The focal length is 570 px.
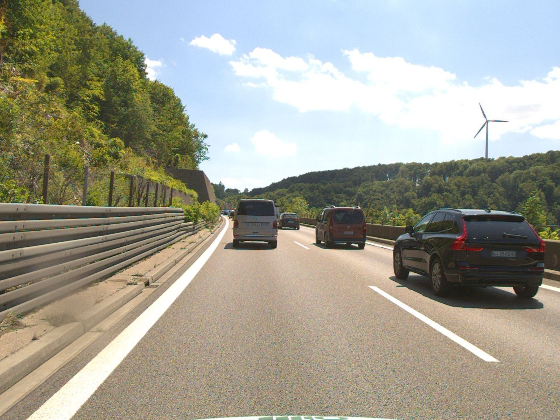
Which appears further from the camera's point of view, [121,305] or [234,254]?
[234,254]

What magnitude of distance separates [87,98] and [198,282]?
50124 millimetres

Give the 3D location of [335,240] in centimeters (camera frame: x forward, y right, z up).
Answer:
(2479, 244, -128)

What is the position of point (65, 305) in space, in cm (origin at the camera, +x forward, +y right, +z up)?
(804, -306, -130)

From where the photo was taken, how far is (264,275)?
13463mm

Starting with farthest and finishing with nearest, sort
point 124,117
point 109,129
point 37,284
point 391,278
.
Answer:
point 124,117 > point 109,129 > point 391,278 > point 37,284

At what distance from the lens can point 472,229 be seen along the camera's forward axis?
9.82 meters

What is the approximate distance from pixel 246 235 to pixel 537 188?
47.6 ft

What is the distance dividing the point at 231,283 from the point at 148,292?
1.97 meters

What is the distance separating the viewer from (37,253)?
7184 mm

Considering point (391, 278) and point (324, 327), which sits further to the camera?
point (391, 278)

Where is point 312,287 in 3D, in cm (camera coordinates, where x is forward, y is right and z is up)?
(1142, 65, -149)

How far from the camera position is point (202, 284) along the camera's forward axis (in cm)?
1179

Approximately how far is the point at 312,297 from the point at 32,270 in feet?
15.7

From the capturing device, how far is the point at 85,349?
20.4ft

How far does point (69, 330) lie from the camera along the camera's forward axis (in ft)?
21.3

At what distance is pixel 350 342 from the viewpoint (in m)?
6.71

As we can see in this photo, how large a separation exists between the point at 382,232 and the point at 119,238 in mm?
23518

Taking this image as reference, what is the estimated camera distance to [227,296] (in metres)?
10.2

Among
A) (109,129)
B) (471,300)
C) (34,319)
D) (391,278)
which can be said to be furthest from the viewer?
(109,129)

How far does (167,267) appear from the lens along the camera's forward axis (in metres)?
14.0

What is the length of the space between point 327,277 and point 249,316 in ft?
18.1

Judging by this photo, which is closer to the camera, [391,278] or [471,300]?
[471,300]
